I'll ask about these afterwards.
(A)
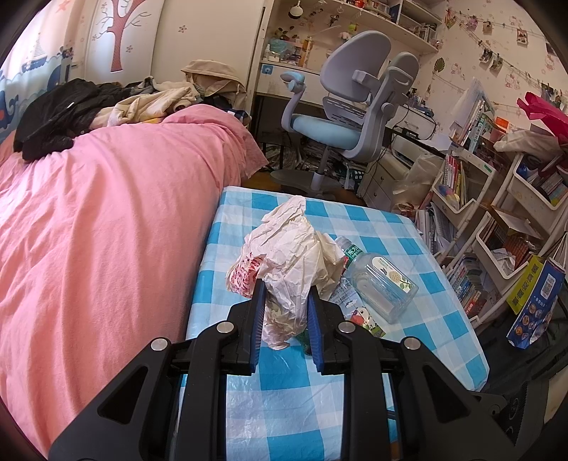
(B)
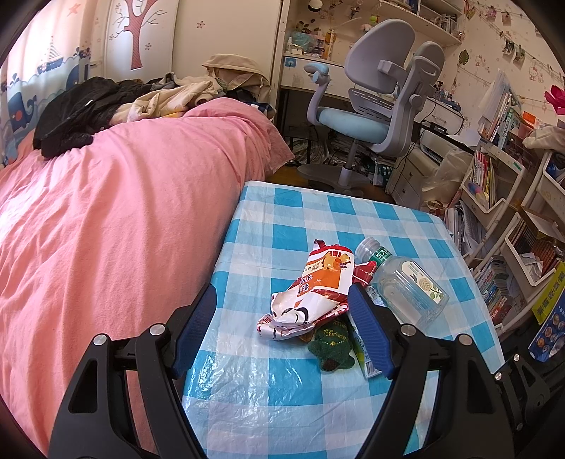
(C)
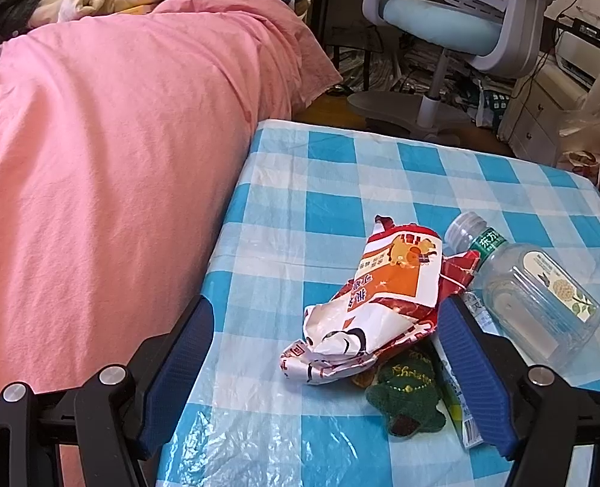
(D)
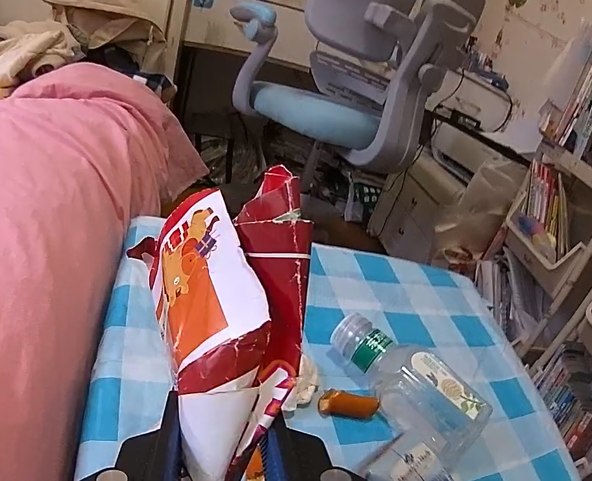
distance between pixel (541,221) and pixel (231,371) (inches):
44.0
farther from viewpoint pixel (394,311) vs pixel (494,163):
pixel (494,163)
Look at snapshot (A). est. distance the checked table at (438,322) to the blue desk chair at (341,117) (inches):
28.7
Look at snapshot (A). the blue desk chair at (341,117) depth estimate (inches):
28.3
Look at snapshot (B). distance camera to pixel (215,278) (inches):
10.6
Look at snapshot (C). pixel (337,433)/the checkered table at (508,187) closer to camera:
pixel (337,433)
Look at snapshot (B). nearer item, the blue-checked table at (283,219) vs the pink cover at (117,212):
pink cover
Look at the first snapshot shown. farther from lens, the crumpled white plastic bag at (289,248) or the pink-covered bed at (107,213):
pink-covered bed
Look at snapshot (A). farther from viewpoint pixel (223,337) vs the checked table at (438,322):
checked table at (438,322)
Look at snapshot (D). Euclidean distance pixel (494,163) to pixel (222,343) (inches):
45.8
